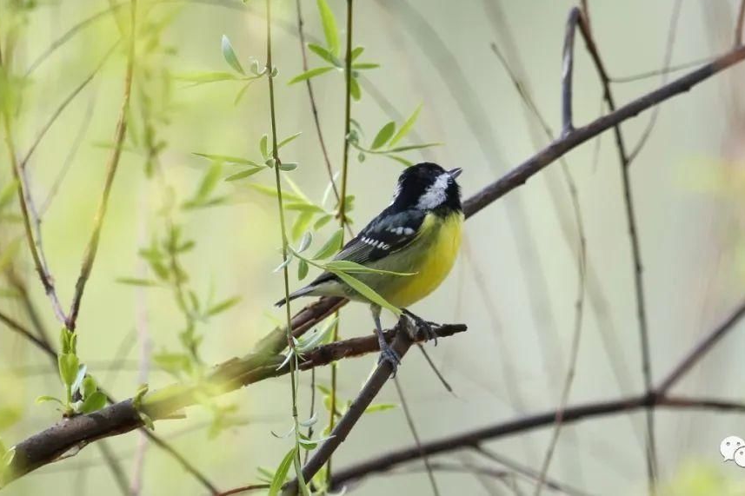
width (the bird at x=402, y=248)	0.043 meters
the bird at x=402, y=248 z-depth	0.641 meters
